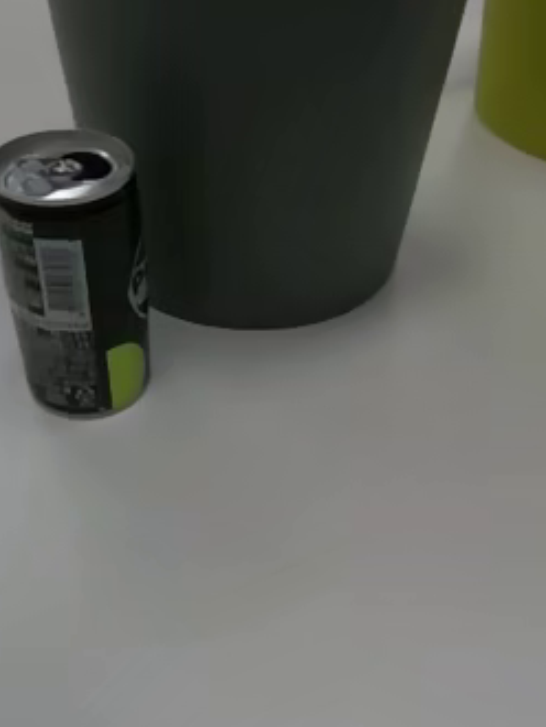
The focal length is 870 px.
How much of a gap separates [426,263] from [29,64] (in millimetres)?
337

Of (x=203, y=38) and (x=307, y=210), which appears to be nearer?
(x=203, y=38)

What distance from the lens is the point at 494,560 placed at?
31.5 cm

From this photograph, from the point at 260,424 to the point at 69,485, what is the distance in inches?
3.18

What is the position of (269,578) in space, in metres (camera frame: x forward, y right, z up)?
(0.306, -0.001, -0.076)

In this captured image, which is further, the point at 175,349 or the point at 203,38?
the point at 175,349

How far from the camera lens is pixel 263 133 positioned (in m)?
0.334

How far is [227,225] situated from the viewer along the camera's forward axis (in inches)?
14.38

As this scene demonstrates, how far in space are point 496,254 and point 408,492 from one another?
0.179 metres

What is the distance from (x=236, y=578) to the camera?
1.004ft

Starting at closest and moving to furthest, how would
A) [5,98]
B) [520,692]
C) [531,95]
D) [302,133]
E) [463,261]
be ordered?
[520,692] → [302,133] → [463,261] → [531,95] → [5,98]

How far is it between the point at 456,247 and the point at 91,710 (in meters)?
0.303

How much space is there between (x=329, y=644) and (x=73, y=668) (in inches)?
3.28

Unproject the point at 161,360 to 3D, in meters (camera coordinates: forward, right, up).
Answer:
(0.390, -0.049, 0.001)

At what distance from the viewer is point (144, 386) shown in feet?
1.223

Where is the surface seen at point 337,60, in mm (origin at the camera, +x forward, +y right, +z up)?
(316, 24, 111)

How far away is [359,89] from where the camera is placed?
32.8 centimetres

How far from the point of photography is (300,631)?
0.955 feet

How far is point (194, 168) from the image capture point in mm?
349

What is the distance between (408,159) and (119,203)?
0.450 feet

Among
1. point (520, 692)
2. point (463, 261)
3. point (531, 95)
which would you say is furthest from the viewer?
point (531, 95)

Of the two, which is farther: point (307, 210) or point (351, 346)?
point (351, 346)

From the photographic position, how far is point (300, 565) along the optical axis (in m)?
0.311
